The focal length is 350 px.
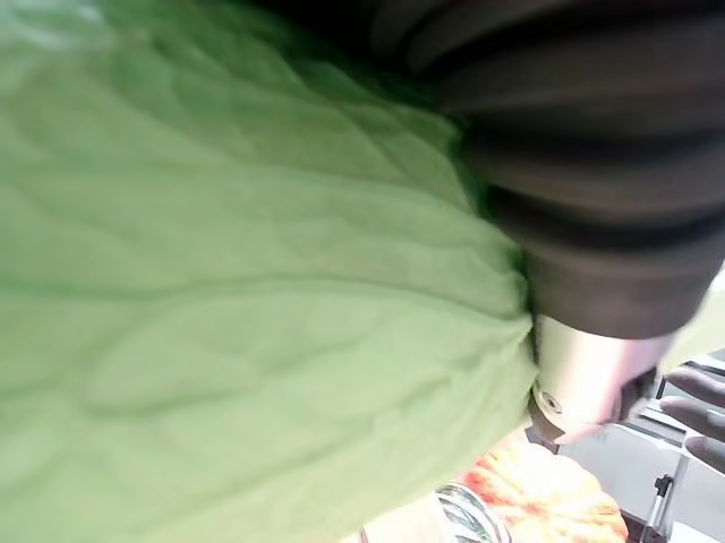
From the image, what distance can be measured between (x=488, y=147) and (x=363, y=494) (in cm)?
9.2

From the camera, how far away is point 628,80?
74 millimetres

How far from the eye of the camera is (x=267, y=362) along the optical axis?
0.073 m

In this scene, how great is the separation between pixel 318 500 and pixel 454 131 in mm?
94

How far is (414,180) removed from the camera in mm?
82

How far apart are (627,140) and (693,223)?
0.025 meters

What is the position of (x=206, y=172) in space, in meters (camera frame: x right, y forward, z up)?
(-0.030, 0.065, 0.022)

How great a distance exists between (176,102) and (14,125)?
0.023 m

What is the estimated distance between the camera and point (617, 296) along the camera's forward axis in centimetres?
8.7

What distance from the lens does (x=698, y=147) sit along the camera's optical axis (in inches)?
3.32

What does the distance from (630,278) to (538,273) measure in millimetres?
20

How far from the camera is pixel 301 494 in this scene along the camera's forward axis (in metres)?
0.081

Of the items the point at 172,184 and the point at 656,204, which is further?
the point at 656,204

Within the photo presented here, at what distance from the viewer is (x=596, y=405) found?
0.125 m

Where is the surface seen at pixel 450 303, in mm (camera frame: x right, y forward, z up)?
(21, 92, -3)

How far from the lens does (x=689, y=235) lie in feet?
0.242

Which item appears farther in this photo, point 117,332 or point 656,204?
point 656,204

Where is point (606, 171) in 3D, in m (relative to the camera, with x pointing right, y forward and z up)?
(0.057, 0.085, 0.029)

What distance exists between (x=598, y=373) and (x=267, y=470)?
4.01 inches

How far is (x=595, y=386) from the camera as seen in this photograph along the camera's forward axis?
0.117 meters
